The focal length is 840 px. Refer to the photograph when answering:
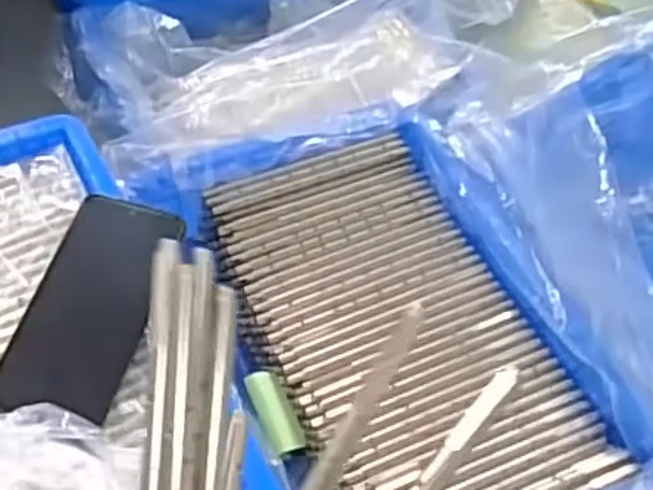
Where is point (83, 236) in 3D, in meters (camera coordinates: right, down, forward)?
(-0.163, -0.006, 0.541)

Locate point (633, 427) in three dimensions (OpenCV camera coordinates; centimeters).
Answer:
(22.3, 13.5, 67.3)

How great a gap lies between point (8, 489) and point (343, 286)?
37.3 cm

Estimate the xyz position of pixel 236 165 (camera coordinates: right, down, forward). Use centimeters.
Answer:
(-8.4, -7.3, 75.9)

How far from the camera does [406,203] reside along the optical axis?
2.621 feet

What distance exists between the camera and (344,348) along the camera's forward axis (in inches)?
27.75

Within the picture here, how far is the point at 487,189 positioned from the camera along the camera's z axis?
2.481ft

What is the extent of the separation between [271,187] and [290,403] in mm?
202

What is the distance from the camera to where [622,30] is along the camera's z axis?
88.2 cm

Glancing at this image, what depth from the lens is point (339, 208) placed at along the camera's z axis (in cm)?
78.1

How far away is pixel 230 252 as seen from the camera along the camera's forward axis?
73.4 centimetres

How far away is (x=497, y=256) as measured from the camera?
74.5cm

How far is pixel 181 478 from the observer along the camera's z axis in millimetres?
298

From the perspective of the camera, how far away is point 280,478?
0.637 meters
